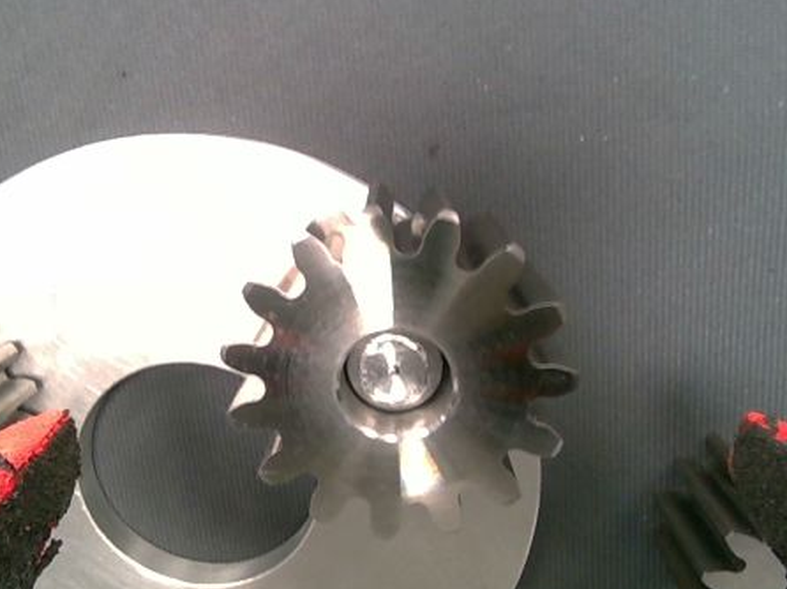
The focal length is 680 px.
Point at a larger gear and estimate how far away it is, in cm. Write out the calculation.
Pixel: (399, 372)
Opposite edges: (316, 223), (463, 486)
Span in the image = √((463 - 316)² + (486 - 223)²) = 301 px
Actual span ≈ 4.3 cm
Depth = focal length × actual span / span in the image = 680 × 4.3 / 301 = 9.7 cm
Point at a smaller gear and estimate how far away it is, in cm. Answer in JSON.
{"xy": [729, 577], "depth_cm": 11.3}
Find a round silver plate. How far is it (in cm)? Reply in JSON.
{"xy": [110, 258], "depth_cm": 12.6}
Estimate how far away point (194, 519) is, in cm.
14.7
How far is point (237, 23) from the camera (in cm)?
12.0
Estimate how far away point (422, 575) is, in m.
0.140
